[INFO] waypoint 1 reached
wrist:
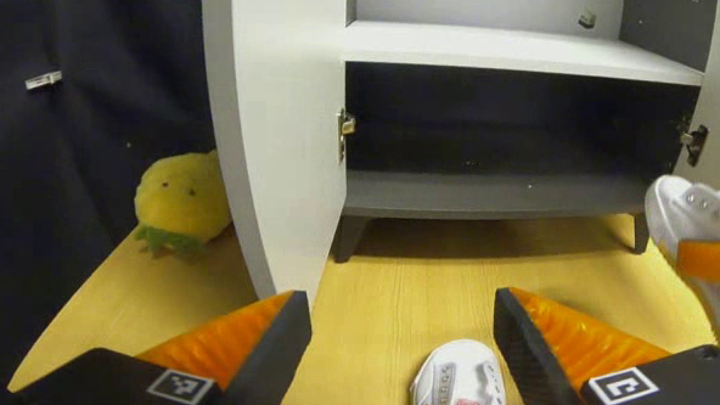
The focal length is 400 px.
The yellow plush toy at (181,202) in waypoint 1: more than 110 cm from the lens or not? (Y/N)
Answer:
N
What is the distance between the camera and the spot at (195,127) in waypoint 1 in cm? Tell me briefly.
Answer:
Approximately 81.8 cm.
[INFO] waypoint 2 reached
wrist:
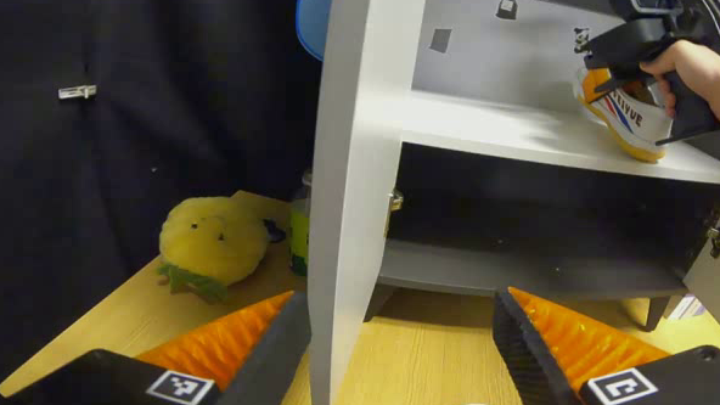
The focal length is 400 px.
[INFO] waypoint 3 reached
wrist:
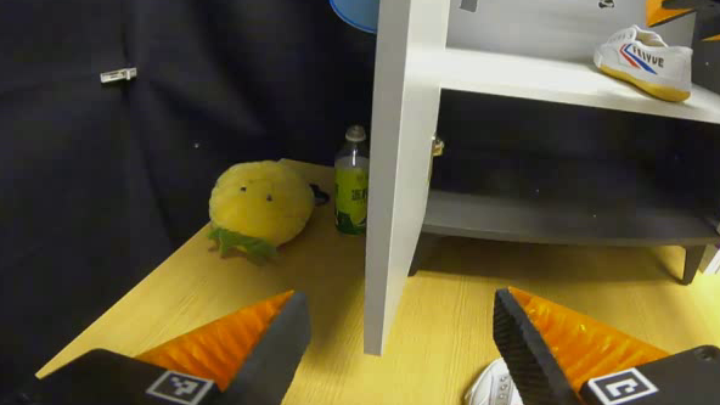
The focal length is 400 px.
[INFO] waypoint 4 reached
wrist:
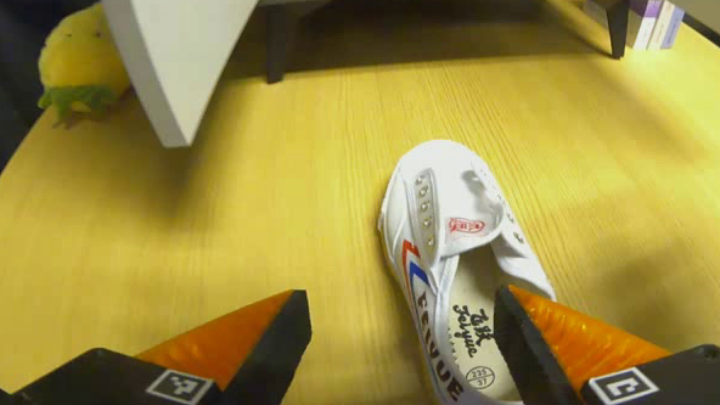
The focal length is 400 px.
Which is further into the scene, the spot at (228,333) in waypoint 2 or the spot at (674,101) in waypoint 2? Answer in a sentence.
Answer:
The farther one is the spot at (674,101) in waypoint 2.
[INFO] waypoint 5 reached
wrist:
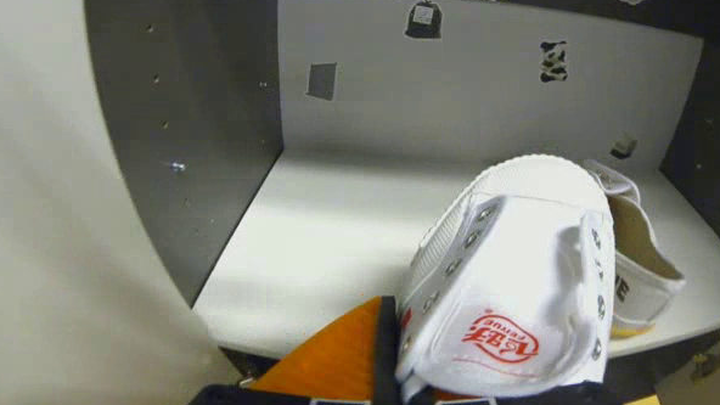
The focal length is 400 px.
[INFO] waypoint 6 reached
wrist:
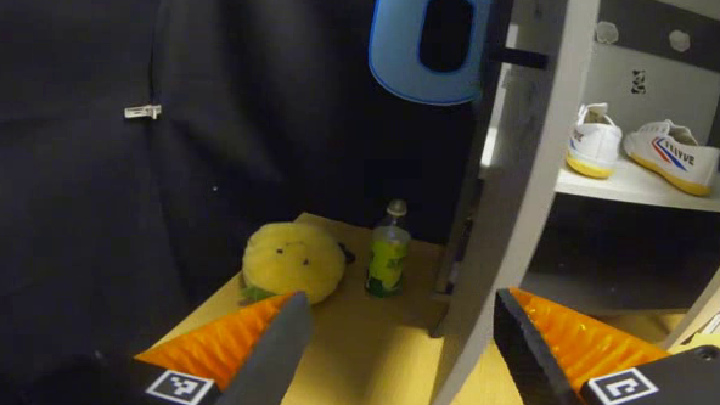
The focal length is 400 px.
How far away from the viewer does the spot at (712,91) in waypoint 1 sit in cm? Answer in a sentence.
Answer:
It's 30.2 cm away.
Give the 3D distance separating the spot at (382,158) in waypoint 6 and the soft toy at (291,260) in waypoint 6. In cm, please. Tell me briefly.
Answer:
Roughly 35.8 cm.
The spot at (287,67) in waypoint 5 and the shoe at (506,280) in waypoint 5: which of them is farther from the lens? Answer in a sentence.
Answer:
It would be the spot at (287,67) in waypoint 5.
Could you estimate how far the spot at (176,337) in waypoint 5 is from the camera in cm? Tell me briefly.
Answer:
Maybe 19.7 cm.
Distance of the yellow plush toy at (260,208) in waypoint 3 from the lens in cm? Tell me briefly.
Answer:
Somewhere near 55.8 cm.
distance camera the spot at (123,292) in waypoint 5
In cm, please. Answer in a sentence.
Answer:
It's 15.0 cm away.
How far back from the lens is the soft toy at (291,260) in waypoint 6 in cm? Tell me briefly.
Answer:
About 57.4 cm.
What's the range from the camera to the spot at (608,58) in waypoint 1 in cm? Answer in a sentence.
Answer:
It's roughly 36.3 cm from the lens.
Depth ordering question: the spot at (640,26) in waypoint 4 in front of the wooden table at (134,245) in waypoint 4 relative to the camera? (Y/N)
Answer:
N
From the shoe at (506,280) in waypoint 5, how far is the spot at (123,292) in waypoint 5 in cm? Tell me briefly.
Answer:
Around 15.7 cm.
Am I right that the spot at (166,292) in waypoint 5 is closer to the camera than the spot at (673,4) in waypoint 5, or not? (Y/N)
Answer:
Y
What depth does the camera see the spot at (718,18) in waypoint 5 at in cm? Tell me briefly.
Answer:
24.8 cm from the camera.
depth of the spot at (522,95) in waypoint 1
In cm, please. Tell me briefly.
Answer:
61.6 cm from the camera.
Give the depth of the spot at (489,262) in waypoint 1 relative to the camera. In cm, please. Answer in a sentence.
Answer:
The camera is 51.6 cm from the spot at (489,262) in waypoint 1.
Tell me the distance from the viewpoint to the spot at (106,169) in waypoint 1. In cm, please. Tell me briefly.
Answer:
Somewhere near 80.3 cm.
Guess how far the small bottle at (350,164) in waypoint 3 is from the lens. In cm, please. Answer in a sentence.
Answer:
It's 58.5 cm away.
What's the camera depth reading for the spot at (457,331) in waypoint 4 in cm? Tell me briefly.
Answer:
Approximately 21.6 cm.
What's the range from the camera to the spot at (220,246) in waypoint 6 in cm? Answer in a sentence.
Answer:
That's 97.0 cm.
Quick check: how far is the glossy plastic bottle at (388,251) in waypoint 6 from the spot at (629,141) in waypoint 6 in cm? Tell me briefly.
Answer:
45.8 cm or so.
